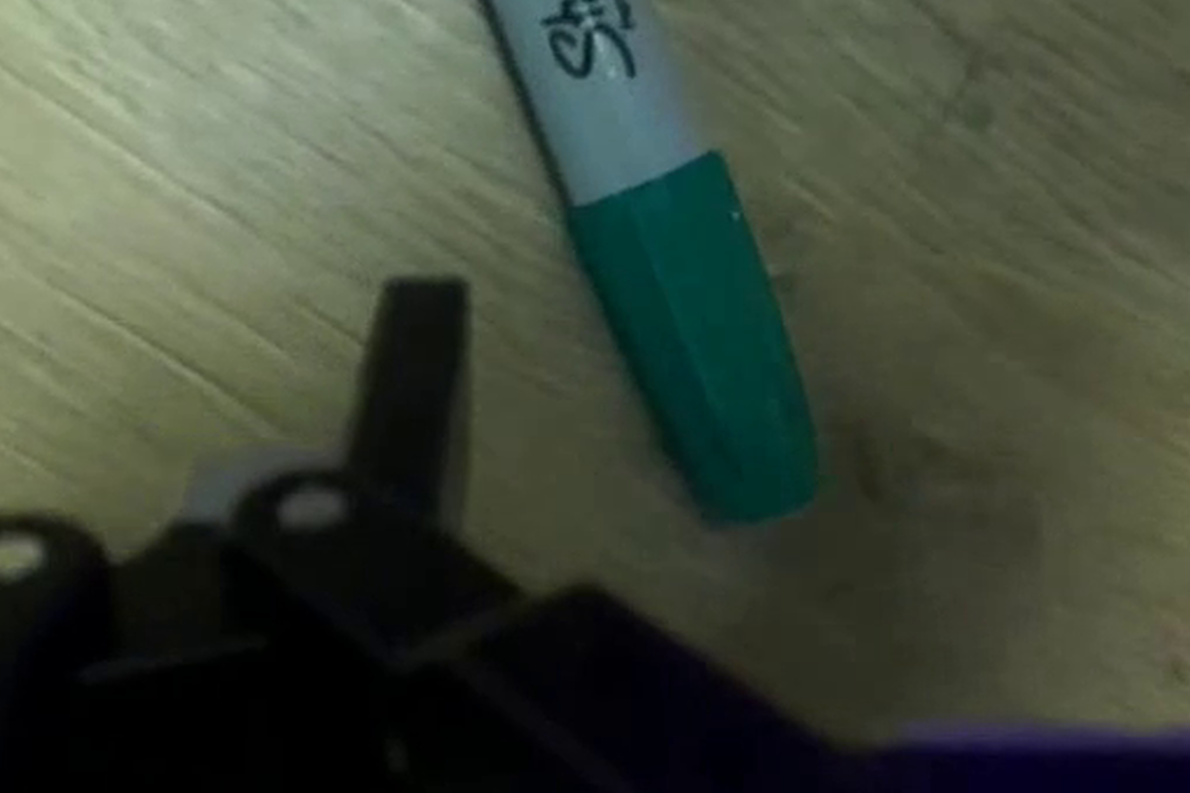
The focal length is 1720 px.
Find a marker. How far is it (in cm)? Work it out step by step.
Location: (655, 209)
Edge pixels: (519, 82), (659, 24)
Span in the image = sqrt((659 - 519)**2 + (82 - 24)**2) = 152 px
True span ~ 2.1 cm
Depth = focal length * true span / span in the image = 1720 * 2.1 / 152 = 23.8 cm
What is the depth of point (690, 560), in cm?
25.7
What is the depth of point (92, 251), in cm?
24.6
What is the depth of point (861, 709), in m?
0.260
